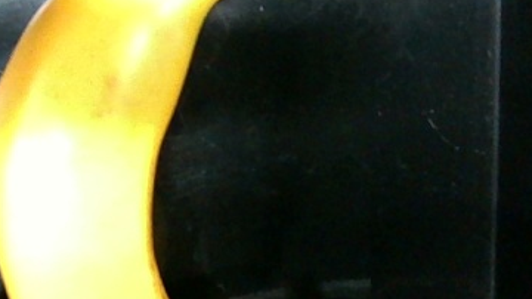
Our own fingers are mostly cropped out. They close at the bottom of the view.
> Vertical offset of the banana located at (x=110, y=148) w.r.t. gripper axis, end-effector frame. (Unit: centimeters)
5.2 cm up
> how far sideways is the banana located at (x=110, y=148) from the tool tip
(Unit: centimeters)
0.6 cm to the left
